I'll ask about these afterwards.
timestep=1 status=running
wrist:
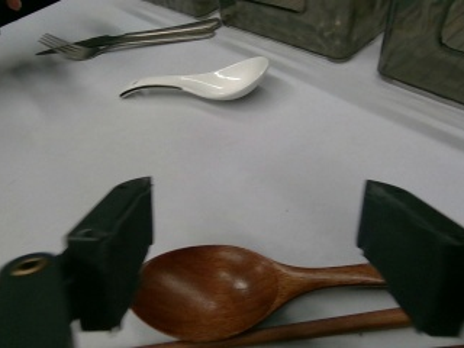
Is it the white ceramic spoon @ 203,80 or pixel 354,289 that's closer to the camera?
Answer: Pixel 354,289.
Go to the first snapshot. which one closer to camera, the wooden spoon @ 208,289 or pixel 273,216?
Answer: The wooden spoon @ 208,289.
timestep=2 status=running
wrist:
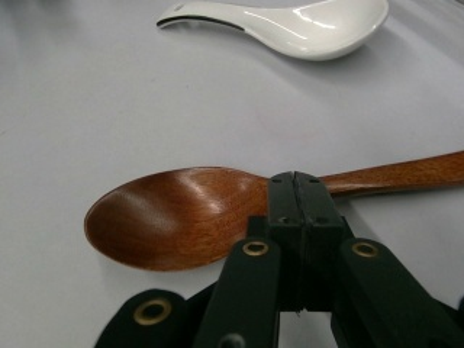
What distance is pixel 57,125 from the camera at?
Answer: 17.8 cm.
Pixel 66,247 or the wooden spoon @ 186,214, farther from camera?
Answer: Pixel 66,247.
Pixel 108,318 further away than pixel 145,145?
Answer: No.
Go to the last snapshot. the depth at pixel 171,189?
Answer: 10.5 cm.
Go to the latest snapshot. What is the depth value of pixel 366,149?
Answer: 12.3 cm.
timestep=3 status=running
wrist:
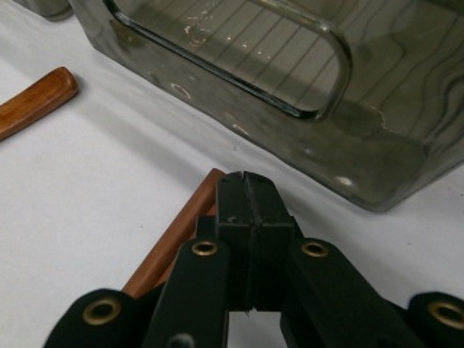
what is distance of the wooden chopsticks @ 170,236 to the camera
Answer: 9.5 cm.
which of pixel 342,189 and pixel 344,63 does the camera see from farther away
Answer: Pixel 342,189.
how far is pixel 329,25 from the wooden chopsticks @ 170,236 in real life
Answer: 6.9 cm.
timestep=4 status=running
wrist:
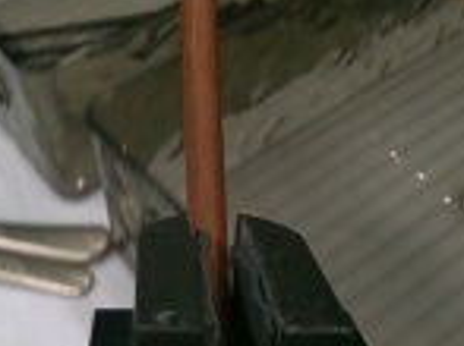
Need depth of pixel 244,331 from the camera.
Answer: 8.6 cm.
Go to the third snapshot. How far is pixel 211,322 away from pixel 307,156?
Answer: 7.1 cm.
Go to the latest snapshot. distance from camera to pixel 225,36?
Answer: 26.6 cm.
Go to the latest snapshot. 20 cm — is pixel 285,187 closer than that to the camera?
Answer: No.
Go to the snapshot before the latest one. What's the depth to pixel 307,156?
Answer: 10.7 cm.
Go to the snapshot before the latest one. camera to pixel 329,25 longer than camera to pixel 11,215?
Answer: No.
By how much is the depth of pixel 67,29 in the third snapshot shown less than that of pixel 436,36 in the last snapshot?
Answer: 20.3 cm.
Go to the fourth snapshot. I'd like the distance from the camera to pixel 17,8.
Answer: 38.0 cm.
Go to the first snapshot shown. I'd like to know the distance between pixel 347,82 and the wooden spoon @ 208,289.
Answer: 17.0 cm.
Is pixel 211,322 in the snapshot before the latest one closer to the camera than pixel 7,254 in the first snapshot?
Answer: Yes.
